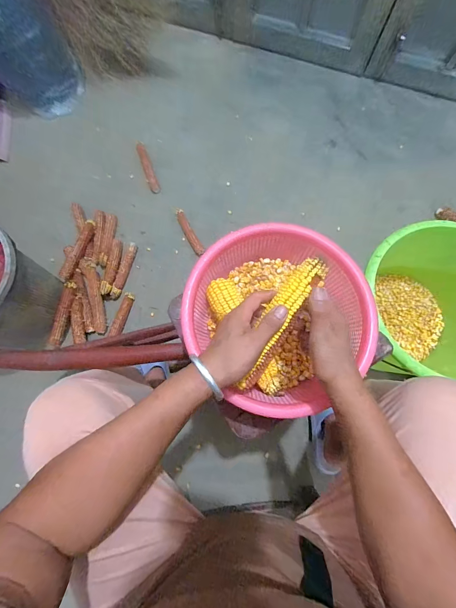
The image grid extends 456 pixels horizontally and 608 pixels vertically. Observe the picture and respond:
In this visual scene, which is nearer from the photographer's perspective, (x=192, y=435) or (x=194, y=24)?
(x=192, y=435)

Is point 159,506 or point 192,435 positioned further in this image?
point 192,435

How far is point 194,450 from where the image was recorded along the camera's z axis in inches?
31.28

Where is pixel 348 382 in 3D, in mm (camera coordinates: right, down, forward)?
(130, 85, 307)

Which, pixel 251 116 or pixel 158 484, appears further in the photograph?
pixel 251 116

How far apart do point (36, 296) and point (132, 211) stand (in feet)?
1.350

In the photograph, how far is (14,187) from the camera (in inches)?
41.19

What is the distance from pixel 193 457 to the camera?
79.0cm

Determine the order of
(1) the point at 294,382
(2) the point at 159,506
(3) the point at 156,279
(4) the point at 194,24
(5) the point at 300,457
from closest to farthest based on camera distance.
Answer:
(2) the point at 159,506 → (1) the point at 294,382 → (5) the point at 300,457 → (3) the point at 156,279 → (4) the point at 194,24

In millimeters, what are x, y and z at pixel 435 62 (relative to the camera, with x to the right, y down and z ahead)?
(698, -812, 954)

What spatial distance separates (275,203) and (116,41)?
2.616 ft

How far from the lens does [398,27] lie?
905 mm

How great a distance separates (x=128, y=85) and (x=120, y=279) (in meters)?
0.769

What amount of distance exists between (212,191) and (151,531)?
920 millimetres

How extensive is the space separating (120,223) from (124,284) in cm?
22.6

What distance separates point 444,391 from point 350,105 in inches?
42.17

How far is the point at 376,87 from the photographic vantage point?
3.408 ft

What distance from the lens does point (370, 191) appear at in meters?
0.974

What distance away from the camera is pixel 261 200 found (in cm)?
97.2

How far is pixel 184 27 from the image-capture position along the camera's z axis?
3.356 feet

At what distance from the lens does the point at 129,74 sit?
106.9cm

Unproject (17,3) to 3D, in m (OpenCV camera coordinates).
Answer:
(-0.623, -0.889, 0.839)

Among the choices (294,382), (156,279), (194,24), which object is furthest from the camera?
(194,24)
